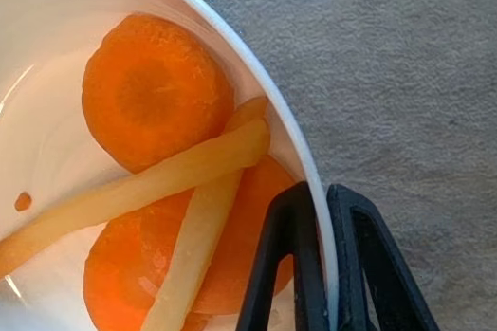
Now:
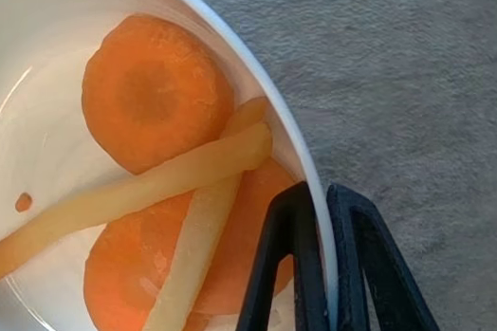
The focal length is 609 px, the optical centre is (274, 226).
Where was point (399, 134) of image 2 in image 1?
[489, 231]
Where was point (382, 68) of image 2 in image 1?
[485, 168]
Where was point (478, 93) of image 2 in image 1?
out of view
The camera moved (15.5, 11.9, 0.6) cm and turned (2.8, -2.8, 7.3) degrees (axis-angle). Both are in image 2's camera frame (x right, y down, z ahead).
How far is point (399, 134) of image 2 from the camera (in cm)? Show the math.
Same point in image 1: (489, 231)
Lens distortion: small
With the camera's turn undone = (489, 231) rotated by (-2.8, 2.8, -7.3) degrees = (524, 231)
Parallax in x = 524 − 399 = 125 px
Pixels from centre = 524 − 274 = 250 px
Depth = (focal length × move right − pixels from centre × move ahead) / parallax = (609 × 15.5 − 250 × 0.6) / 125 = (9439.5 − 150) / 125 = 9289.5 / 125 = 74.3 cm
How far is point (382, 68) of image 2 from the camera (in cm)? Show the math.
Same point in image 1: (485, 168)
Lens distortion: small
With the camera's turn undone = (485, 168) rotated by (-2.8, 2.8, -7.3) degrees = (510, 169)
Parallax in x = 510 − 382 = 128 px
Pixels from centre = 510 − 274 = 236 px
Depth = (focal length × move right − pixels from centre × move ahead) / parallax = (609 × 15.5 − 236 × 0.6) / 128 = (9439.5 − 141.6) / 128 = 9297.9 / 128 = 72.6 cm
